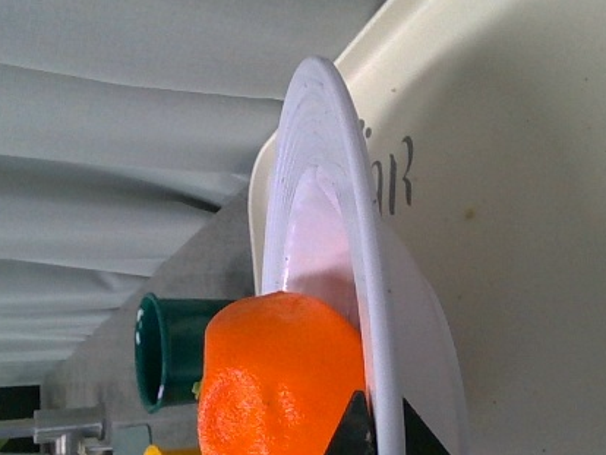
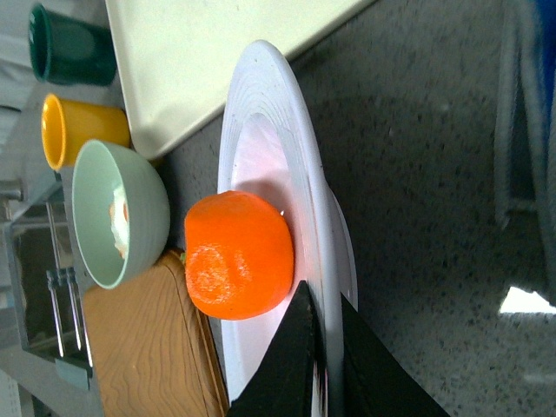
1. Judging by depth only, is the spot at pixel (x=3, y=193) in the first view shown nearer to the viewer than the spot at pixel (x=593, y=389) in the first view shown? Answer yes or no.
No
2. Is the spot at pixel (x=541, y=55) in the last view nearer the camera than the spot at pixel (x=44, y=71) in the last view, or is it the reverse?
When the spot at pixel (x=541, y=55) in the last view and the spot at pixel (x=44, y=71) in the last view are compared by distance to the camera, the closer is the spot at pixel (x=541, y=55) in the last view.
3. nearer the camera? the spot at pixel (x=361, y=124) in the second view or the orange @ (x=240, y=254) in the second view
Between the spot at pixel (x=361, y=124) in the second view and the orange @ (x=240, y=254) in the second view, the one closer to the camera is the orange @ (x=240, y=254) in the second view.
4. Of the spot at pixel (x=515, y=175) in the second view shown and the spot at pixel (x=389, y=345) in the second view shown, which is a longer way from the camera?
From the camera's viewpoint, the farther of the spot at pixel (x=515, y=175) in the second view shown and the spot at pixel (x=389, y=345) in the second view shown is the spot at pixel (x=389, y=345) in the second view shown.
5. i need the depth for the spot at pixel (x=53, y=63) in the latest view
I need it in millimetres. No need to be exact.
Relative to the camera, the spot at pixel (x=53, y=63) in the latest view sits at a depth of 351 millimeters.
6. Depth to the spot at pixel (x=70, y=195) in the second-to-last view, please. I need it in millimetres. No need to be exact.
The distance between the lens and the spot at pixel (x=70, y=195) in the second-to-last view is 433 millimeters.
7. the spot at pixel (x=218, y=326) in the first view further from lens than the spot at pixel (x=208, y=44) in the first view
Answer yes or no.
No
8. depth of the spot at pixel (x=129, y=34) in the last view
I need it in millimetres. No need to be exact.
The camera sees the spot at pixel (x=129, y=34) in the last view at a depth of 359 millimeters.
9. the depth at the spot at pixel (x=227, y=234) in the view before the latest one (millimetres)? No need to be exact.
From where the picture was taken, the spot at pixel (x=227, y=234) in the view before the latest one is about 450 millimeters away.
